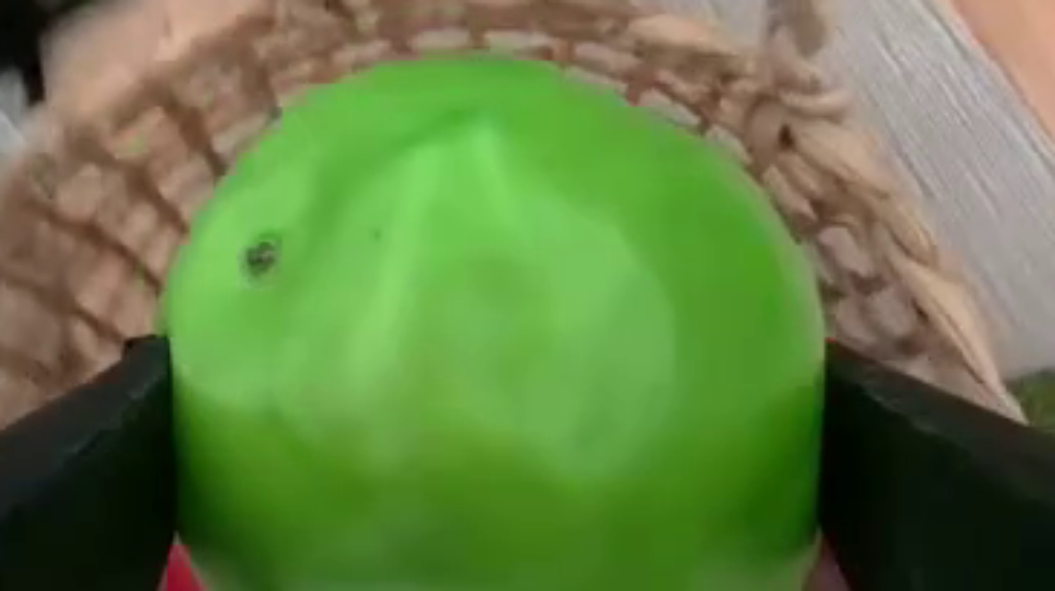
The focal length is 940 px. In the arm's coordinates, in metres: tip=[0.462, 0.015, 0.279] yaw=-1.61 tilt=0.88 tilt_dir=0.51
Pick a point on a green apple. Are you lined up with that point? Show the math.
Green apple: pixel (494, 399)
Spot straight below the gripper: (507, 373)
Offset right in the picture ≈ 0.012 m
Offset up in the picture ≈ -0.008 m
Picture right, in the arm's axes = (cos(yaw), sin(yaw)) = (cos(-1.61), sin(-1.61)) = (-0.039, -0.999)
Picture up, in the arm's axes = (-sin(yaw), cos(yaw)) = (0.999, -0.039)
Move = offset right × picture right + offset up × picture up = 0.012 × (-0.039, -0.999) + (-0.008) × (0.999, -0.039) = (-0.008, -0.012) m
Target = tip + move = (0.462, 0.015) + (-0.008, -0.012) = (0.454, 0.003) m
Distance to move = √((-0.008)² + (-0.012)²) = 0.014 m
Lined up (within 0.02 m)? 0.014 < 0.02, so yes
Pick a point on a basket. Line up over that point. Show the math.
Basket: pixel (883, 240)
Spot straight below the gripper: (507, 373)
Offset right in the picture ≈ 0.035 m
Offset up in the picture ≈ 0.037 m
Picture right, in the arm's axes = (cos(yaw), sin(yaw)) = (cos(-1.61), sin(-1.61)) = (-0.039, -0.999)
Picture up, in the arm's axes = (-sin(yaw), cos(yaw)) = (0.999, -0.039)
Move = offset right × picture right + offset up × picture up = 0.035 × (-0.039, -0.999) + 0.037 × (0.999, -0.039) = (0.036, -0.036) m
Target = tip + move = (0.462, 0.015) + (0.036, -0.036) = (0.498, -0.021) m
Distance to move = √(0.036² + (-0.036)²) = 0.051 m
Already lined up (within 0.02 m)? 0.051 ≥ 0.02, so no
